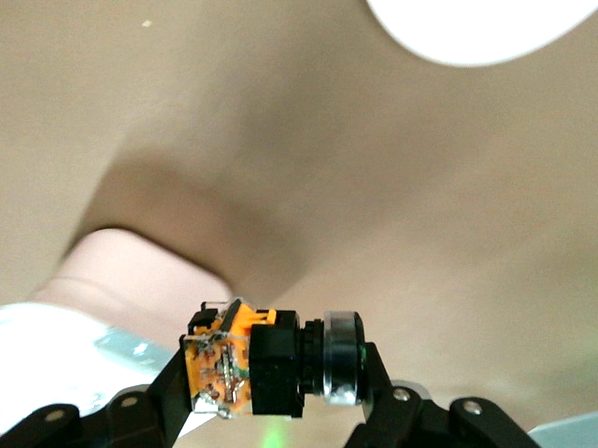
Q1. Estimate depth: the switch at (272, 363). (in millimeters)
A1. 131

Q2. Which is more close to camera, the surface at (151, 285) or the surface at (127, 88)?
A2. surface at (127, 88)

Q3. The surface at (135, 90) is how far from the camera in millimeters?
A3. 315

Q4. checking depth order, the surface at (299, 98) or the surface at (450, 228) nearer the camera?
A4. surface at (299, 98)

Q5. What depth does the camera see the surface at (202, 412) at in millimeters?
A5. 138

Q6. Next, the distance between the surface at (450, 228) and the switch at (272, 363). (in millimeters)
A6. 319

